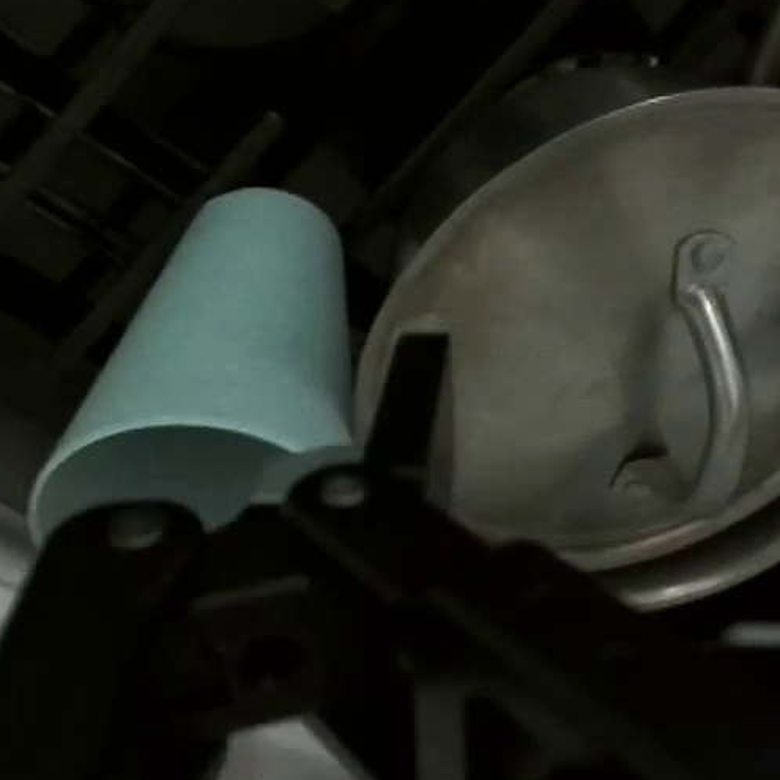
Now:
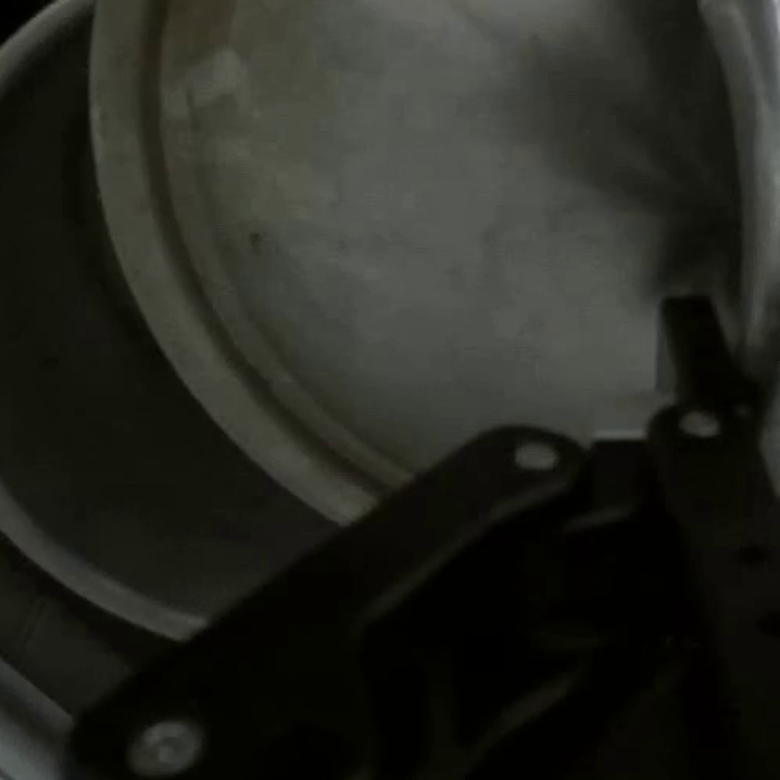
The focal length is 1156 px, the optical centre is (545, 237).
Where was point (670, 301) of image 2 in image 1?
moved
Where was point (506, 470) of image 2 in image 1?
on the gripper
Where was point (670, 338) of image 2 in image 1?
on the gripper
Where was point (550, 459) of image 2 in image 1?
on the gripper
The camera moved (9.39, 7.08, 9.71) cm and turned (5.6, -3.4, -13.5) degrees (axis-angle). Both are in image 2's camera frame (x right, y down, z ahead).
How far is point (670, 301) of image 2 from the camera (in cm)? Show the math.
Match in image 1: it moved, so can't triangulate
Depth by eye ≈ 16.4 cm
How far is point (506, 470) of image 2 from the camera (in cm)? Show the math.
Match in image 1: it moves with the camera, so can't triangulate
Depth by eye ≈ 11.7 cm
